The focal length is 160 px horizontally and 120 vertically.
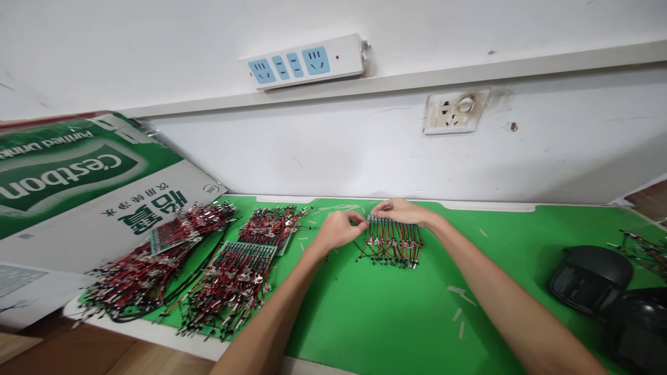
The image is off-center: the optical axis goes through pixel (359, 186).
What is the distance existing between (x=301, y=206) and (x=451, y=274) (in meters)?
0.396

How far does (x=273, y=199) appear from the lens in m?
0.523

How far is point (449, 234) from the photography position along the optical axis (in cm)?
26.2

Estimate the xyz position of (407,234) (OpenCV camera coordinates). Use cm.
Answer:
(10.0, 13.3, 34.6)

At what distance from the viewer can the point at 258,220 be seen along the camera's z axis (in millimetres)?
415

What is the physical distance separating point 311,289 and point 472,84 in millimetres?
509

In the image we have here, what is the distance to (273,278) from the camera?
31.2 cm

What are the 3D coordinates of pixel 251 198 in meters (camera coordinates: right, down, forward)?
(-0.350, 0.053, 0.535)

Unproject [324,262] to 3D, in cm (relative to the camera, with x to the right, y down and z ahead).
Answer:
(-6.9, 20.3, 32.8)

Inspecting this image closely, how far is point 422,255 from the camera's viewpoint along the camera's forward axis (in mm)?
313

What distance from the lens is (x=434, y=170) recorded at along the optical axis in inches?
15.26

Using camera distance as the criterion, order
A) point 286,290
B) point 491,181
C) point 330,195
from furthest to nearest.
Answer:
point 330,195, point 491,181, point 286,290

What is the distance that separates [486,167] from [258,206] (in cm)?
60.6

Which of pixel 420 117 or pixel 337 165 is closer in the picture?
pixel 420 117

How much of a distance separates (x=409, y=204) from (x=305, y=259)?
8.72 inches

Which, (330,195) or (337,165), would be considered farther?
(330,195)

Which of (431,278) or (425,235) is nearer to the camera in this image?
(431,278)

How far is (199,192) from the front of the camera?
0.510 metres

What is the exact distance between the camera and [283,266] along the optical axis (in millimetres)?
333

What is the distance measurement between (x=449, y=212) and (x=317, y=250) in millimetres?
318

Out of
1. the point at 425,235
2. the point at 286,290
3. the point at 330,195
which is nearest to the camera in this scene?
the point at 286,290

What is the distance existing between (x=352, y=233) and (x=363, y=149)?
0.238 metres

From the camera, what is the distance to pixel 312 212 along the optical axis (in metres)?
0.444
